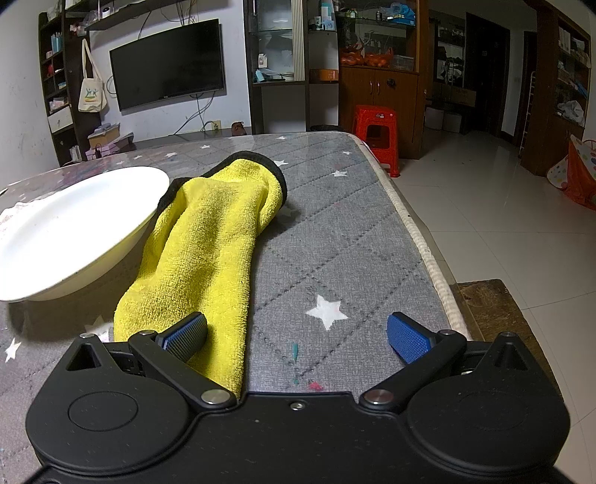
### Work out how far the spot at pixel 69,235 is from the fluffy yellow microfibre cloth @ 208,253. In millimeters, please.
Looks like 210 millimeters.

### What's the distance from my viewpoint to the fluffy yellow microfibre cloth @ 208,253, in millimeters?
Depth: 186 millimeters.

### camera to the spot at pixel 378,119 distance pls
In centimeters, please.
That's 174.7 centimeters.

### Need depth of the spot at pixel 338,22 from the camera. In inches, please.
Maybe 62.4 inches.

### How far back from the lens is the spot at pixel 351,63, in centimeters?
Around 180.2 centimeters.

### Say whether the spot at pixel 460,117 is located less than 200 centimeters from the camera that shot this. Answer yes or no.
No.

